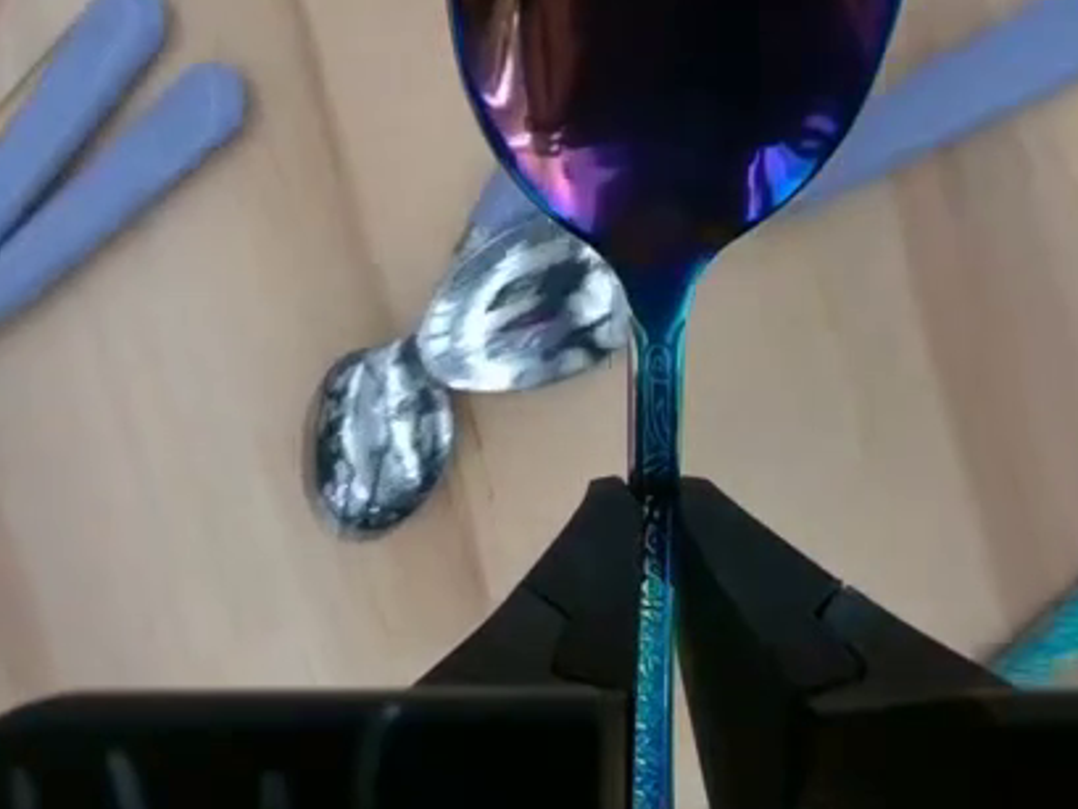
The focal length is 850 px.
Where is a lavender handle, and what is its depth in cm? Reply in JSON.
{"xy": [196, 119], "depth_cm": 19.2}
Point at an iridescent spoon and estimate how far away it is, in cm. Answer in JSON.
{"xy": [676, 11], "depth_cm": 8.7}
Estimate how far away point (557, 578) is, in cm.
7.5
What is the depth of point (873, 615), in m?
0.069
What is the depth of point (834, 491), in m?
0.177
